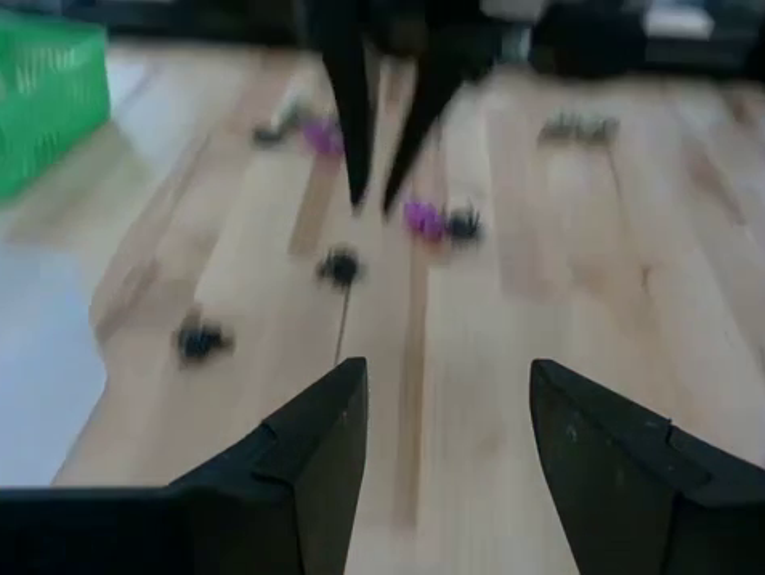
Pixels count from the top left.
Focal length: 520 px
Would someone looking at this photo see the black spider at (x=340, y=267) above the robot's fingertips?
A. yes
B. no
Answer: A.
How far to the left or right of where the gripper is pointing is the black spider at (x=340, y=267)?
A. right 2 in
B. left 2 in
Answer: B.
